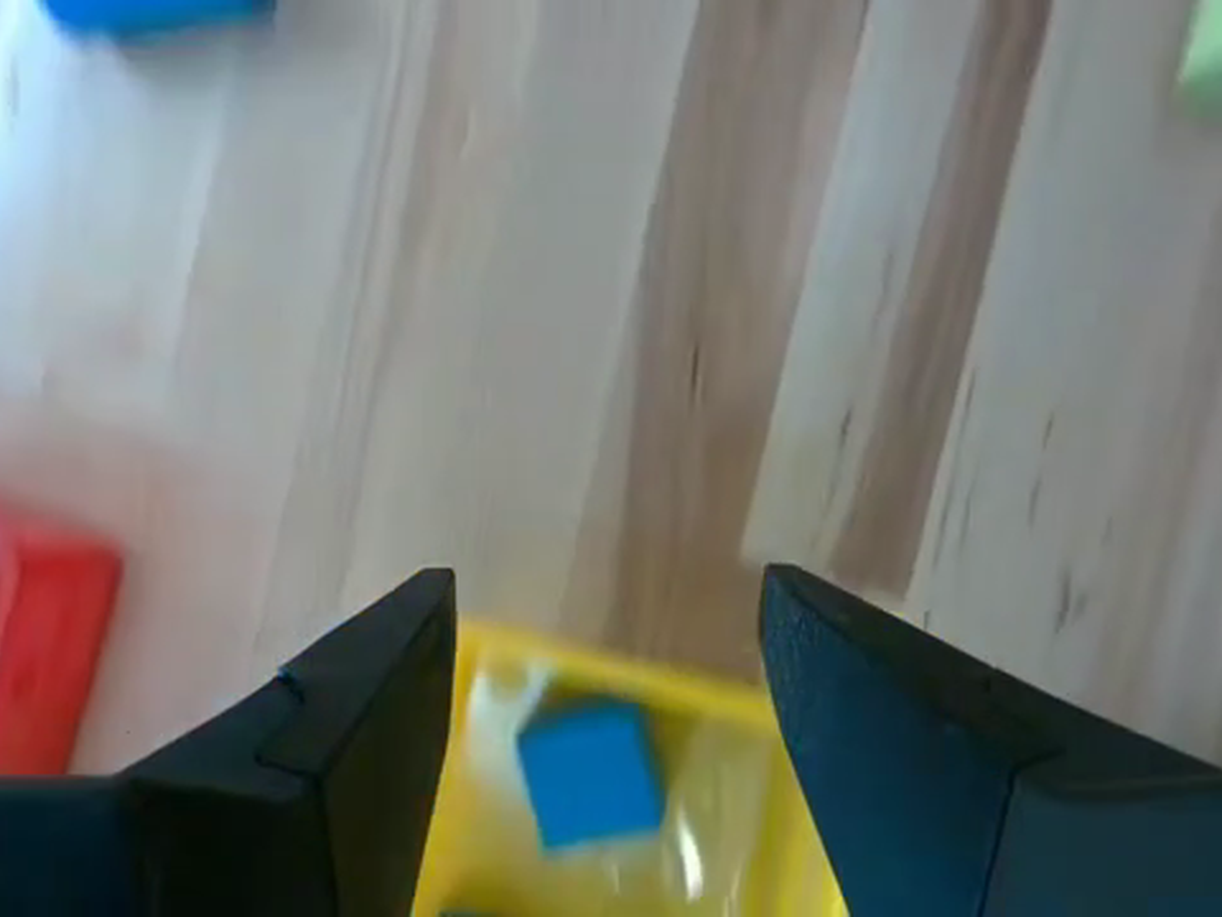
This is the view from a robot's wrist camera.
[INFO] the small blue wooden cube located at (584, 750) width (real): 0.031 m
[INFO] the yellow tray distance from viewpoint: 0.224 m
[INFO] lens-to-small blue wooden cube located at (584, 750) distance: 0.199 m
